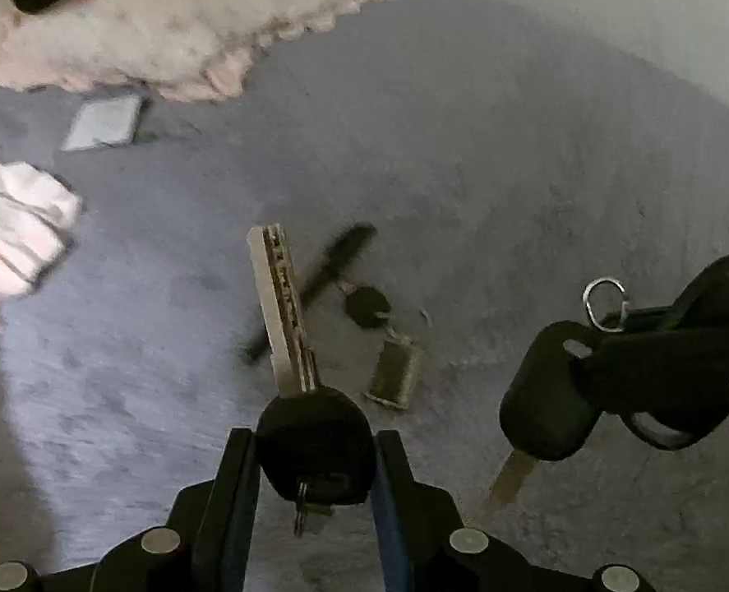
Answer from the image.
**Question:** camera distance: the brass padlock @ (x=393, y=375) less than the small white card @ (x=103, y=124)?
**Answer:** yes

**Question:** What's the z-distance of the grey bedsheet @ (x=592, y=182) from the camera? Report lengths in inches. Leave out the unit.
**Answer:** 17.4

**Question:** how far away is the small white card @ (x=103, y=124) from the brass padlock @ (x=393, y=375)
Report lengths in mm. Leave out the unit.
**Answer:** 390

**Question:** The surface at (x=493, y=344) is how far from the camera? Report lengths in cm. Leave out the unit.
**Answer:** 32.7

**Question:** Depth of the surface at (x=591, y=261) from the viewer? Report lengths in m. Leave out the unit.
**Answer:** 0.380

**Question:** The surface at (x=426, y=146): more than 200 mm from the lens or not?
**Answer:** yes

